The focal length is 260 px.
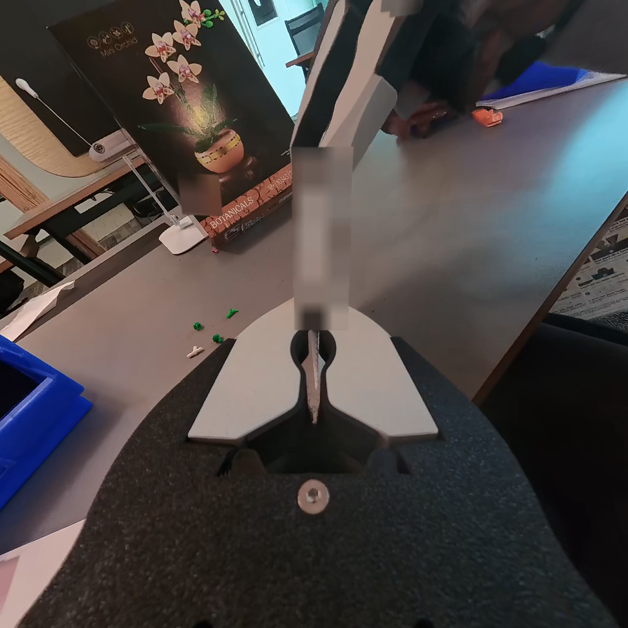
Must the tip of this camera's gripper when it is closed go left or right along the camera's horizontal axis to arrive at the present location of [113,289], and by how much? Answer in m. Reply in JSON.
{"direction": "left", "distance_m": 0.336}

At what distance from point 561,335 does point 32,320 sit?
0.78 m

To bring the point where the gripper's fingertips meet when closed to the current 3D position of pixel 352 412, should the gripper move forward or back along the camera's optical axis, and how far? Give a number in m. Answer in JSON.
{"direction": "back", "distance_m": 0.075}

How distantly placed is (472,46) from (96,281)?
2.037 ft

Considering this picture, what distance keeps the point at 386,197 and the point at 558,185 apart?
0.16 m

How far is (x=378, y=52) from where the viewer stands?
4.24 inches

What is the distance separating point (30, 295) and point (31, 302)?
3.83 m

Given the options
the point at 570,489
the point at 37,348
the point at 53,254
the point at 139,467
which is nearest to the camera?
the point at 139,467

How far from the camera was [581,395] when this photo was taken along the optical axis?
22.4 cm

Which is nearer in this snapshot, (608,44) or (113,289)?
(608,44)

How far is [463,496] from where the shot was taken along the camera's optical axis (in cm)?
5.2

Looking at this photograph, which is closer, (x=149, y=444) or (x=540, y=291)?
(x=149, y=444)

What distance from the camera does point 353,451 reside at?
7.2 cm

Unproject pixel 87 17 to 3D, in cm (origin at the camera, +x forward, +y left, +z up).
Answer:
(28.7, 24.7, 32.4)

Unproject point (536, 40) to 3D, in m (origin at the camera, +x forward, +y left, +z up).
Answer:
(0.145, -0.122, 0.150)

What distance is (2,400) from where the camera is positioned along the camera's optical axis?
28.9 cm

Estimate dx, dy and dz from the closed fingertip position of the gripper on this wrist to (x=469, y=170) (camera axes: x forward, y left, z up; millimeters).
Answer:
(152, -175, 153)

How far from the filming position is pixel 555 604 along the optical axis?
0.04 meters

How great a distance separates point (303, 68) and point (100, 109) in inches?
113.85

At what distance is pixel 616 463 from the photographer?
183 millimetres

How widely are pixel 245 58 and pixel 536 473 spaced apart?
0.54m

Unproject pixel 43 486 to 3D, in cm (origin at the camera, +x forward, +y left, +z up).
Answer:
(21.0, 21.6, -13.8)

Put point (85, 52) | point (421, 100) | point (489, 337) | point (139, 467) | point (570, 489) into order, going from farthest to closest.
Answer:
point (85, 52), point (570, 489), point (489, 337), point (421, 100), point (139, 467)

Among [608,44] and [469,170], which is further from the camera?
[469,170]

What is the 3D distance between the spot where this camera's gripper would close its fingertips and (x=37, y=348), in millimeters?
485

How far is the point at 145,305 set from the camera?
1.187ft

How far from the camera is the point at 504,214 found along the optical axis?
0.23 metres
